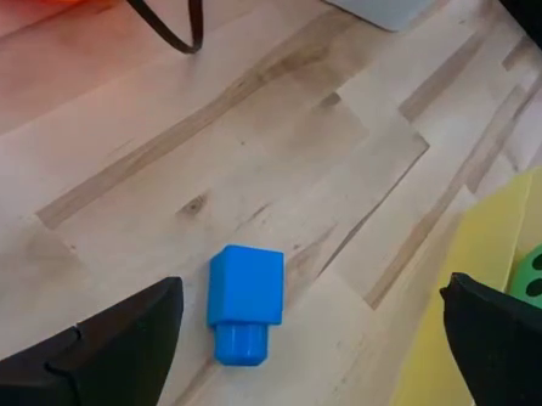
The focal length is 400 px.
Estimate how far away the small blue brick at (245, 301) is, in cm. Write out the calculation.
Real size ≈ 5.9 cm
Edge pixels: (242, 364), (248, 247)
Size in the image = √((248 − 242)² + (364 − 247)²) = 117 px
Distance from the camera = focal length × real size / size in the image = 400 × 5.9 / 117 = 20.2 cm
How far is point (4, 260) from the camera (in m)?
0.188
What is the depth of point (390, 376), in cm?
25.1
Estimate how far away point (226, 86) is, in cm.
27.3
